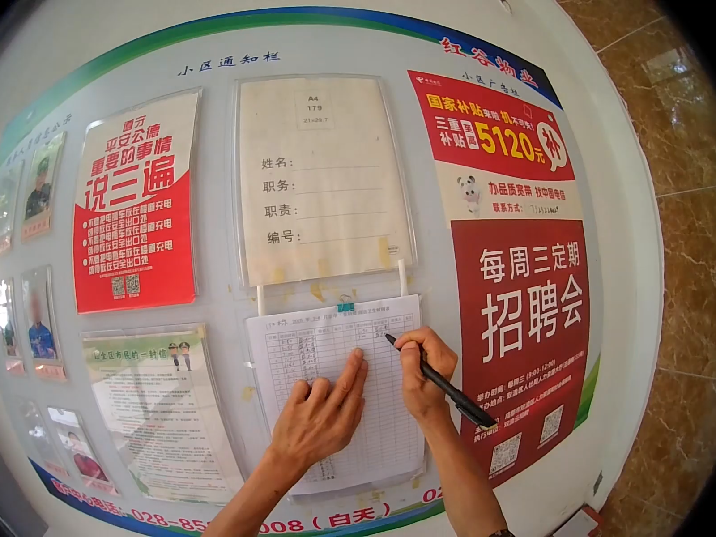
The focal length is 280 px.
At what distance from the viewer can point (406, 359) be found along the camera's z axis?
280mm

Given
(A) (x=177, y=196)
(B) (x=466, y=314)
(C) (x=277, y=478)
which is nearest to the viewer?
(C) (x=277, y=478)

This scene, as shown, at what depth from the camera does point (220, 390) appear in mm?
285

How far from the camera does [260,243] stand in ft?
1.00

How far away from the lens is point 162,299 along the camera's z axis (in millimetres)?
267

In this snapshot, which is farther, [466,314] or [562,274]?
[562,274]

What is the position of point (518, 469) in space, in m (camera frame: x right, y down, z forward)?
(0.360, 0.425, 0.394)

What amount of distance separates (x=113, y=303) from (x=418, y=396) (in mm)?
397

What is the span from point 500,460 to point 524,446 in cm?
6.9

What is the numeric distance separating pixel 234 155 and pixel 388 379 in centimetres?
34.7

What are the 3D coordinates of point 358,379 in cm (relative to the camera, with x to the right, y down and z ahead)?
(0.2, 13.1, 30.5)

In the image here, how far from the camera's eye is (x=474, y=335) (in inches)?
14.65

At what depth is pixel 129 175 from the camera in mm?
253

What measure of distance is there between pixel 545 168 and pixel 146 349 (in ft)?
2.42

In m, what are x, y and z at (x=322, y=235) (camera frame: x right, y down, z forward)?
(-0.041, -0.039, 0.321)

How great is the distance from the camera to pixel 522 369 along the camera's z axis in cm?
39.4

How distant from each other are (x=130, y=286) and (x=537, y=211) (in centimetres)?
64.6

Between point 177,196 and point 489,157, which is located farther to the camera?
point 489,157

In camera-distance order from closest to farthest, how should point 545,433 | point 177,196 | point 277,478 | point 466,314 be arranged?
point 277,478
point 177,196
point 466,314
point 545,433

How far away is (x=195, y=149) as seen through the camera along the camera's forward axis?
287 mm

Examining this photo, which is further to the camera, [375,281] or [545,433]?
[545,433]

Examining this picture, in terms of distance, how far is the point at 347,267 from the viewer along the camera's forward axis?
32.7cm

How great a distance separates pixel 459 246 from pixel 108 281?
1.594ft
